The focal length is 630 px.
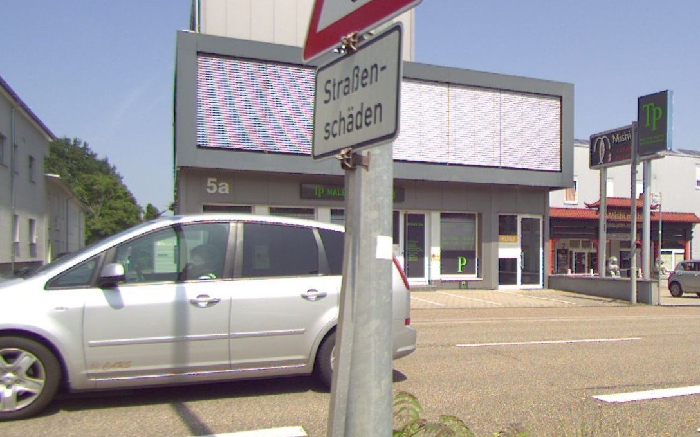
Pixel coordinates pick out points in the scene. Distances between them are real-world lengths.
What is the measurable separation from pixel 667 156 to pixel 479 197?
27094 mm

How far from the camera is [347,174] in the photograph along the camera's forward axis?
21.6m

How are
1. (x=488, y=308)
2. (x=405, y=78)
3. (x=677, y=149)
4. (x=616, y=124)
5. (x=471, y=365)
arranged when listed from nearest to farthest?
(x=405, y=78) < (x=471, y=365) < (x=488, y=308) < (x=616, y=124) < (x=677, y=149)

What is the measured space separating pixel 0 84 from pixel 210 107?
15.2 m

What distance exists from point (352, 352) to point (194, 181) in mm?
15364

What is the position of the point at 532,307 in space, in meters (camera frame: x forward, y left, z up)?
(14.80, -4.41, -2.06)

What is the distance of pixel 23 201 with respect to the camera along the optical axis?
36030 mm

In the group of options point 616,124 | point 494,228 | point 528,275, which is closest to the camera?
point 616,124

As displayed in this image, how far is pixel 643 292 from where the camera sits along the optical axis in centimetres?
1814

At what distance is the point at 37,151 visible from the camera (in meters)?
40.2

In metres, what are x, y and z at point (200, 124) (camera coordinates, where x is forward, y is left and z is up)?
(19.57, 4.24, 2.61)

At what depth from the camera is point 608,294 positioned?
19.3 metres

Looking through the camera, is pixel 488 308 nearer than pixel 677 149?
Yes

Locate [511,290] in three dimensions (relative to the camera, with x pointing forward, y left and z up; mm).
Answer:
(20661, -5402, -2295)

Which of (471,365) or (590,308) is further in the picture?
(590,308)

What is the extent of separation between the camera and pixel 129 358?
206 inches

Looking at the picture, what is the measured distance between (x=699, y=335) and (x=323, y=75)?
31.4ft

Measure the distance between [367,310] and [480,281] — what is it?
1752 centimetres

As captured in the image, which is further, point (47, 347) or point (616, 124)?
point (616, 124)

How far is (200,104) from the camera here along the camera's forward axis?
19.4 m

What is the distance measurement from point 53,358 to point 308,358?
1948mm

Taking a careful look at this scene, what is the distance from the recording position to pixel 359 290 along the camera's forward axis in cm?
592

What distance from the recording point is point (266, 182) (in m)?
20.9
